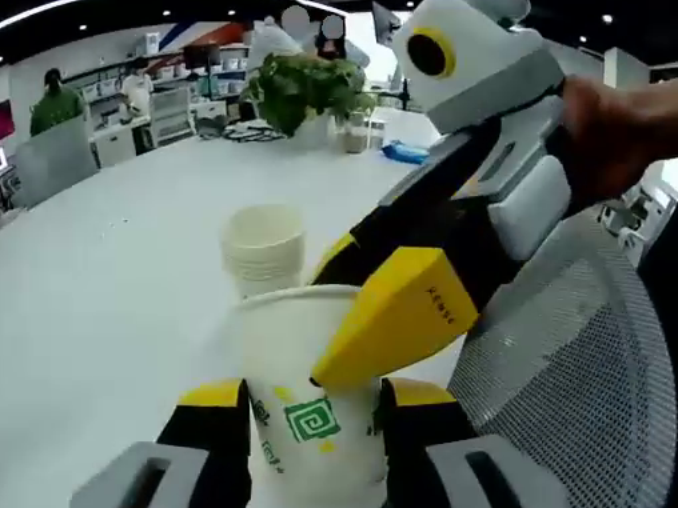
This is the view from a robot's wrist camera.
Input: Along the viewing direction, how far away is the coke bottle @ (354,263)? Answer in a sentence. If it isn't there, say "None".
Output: None
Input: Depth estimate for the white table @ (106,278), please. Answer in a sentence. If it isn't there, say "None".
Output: That's 0.317m.
